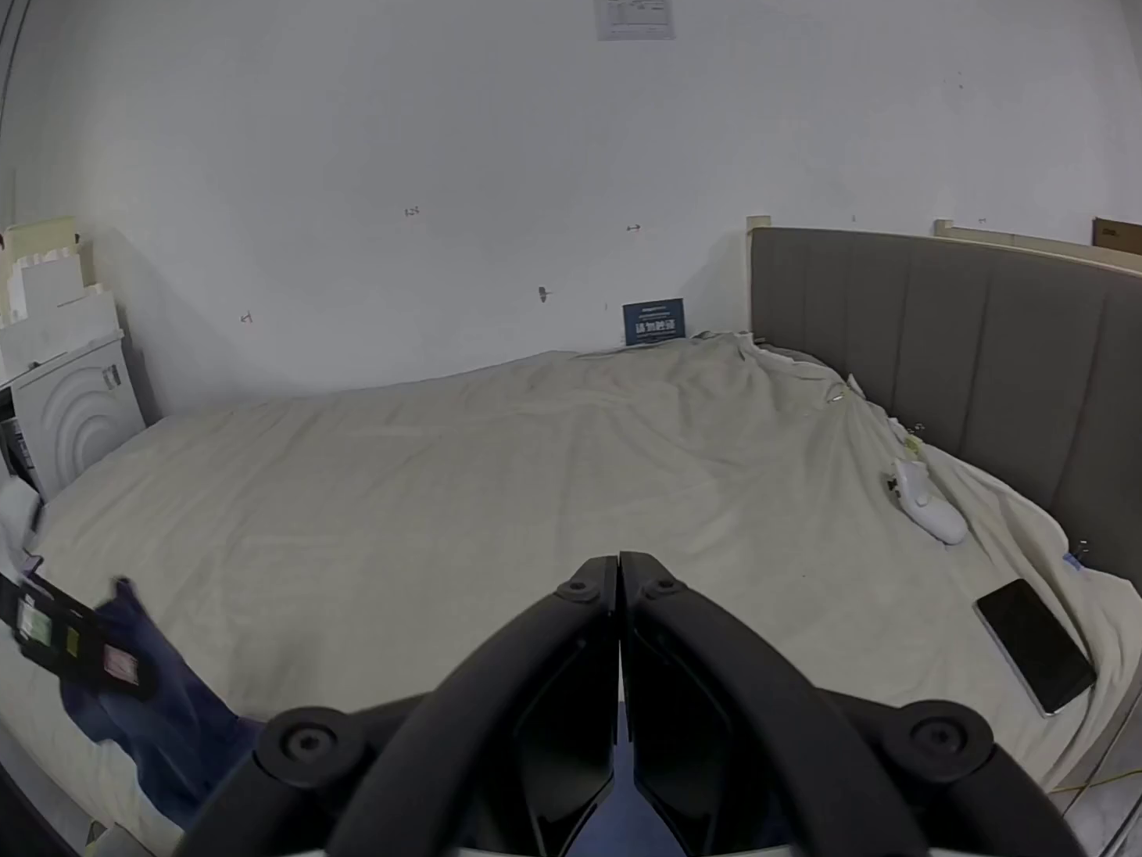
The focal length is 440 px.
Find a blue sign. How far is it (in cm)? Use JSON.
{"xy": [649, 321], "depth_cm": 127.5}
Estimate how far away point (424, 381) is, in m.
1.127
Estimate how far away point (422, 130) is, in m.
1.013
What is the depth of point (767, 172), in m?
1.197
